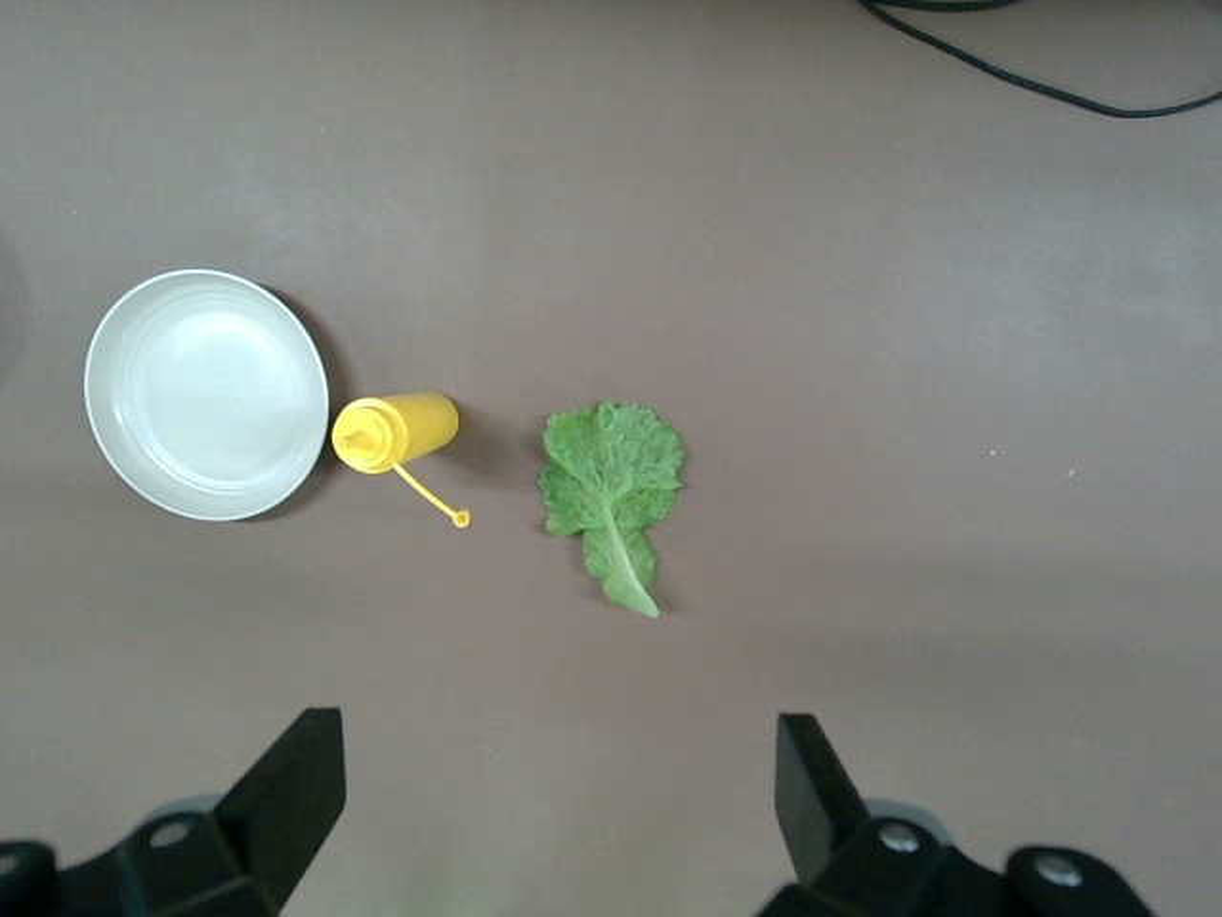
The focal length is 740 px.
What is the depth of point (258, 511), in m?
0.60
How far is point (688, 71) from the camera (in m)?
0.56
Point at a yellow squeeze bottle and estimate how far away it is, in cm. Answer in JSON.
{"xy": [379, 434], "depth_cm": 46.3}
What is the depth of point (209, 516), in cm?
60.2
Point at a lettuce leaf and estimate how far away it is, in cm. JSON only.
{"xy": [608, 482], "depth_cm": 58.7}
